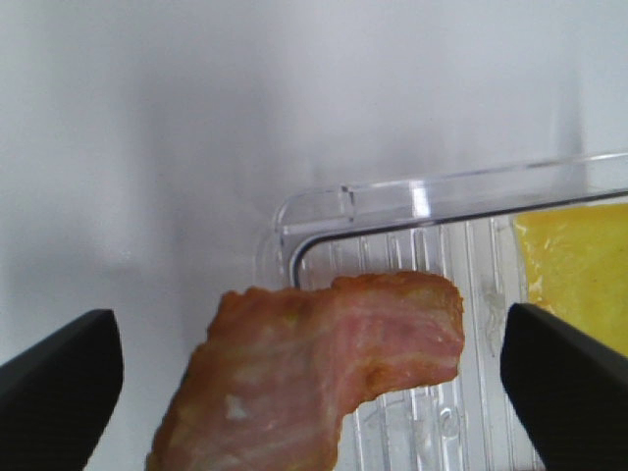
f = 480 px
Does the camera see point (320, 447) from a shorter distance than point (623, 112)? Yes.
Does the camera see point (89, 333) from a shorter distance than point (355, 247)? Yes.
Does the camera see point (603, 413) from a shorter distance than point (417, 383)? Yes.
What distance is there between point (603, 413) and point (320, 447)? Approximately 2.3 in.
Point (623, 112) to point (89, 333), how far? Approximately 8.6 in.
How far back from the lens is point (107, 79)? Approximately 6.0 in.
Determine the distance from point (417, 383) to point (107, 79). Approximately 5.9 in.
